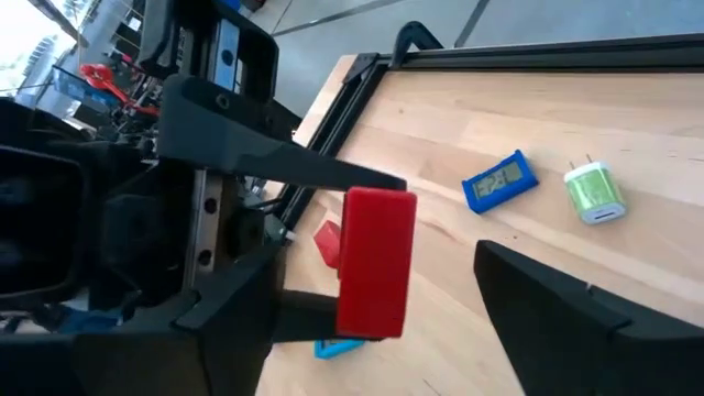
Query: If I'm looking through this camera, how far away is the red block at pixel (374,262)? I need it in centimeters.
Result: 8.3 cm
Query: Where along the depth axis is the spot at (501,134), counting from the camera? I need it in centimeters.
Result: 36.7 cm
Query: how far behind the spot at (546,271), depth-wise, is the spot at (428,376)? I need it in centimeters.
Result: 23.0 cm
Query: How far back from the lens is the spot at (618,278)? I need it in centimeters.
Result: 24.3 cm
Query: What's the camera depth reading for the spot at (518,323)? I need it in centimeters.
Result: 8.4 cm
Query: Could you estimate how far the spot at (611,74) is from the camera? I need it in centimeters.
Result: 30.8 cm
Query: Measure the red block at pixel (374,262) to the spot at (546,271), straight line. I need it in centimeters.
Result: 4.0 cm
